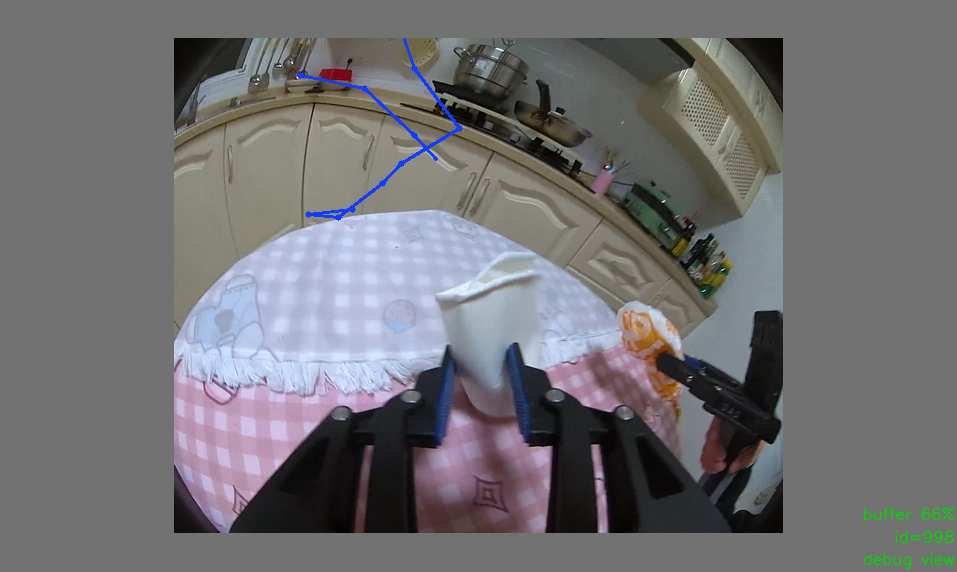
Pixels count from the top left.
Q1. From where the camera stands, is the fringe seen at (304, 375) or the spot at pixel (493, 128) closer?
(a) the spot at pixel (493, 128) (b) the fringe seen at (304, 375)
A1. (b)

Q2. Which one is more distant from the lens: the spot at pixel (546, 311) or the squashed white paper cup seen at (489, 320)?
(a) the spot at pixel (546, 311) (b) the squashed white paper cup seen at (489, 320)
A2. (a)

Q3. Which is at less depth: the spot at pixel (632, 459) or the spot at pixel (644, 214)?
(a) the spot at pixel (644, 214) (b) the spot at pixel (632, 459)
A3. (b)

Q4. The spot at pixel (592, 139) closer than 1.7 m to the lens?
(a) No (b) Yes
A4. (b)

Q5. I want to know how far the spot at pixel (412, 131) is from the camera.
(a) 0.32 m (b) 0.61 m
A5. (b)

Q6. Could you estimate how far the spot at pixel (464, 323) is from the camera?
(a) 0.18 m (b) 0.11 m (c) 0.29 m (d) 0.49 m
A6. (b)

